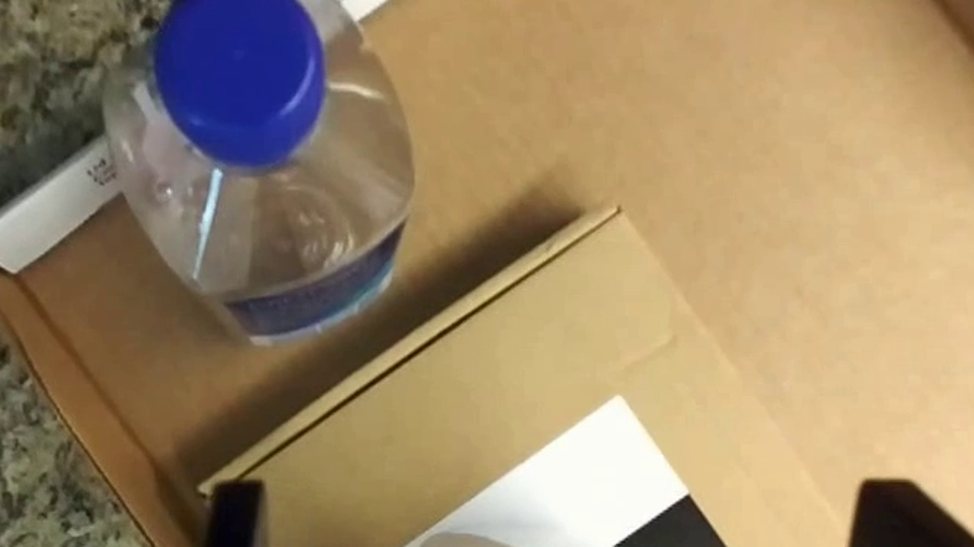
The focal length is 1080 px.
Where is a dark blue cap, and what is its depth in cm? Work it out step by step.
Location: (236, 54)
Edges: (154, 71), (324, 71)
Size in the image = 324 − 154 = 170 px
Physical size ≈ 2.9 cm
Distance = focal length × physical size ÷ size in the image = 1080 × 2.9 ÷ 170 = 18.4 cm
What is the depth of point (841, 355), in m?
0.37
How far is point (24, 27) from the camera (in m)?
0.37
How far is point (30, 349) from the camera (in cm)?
33.2
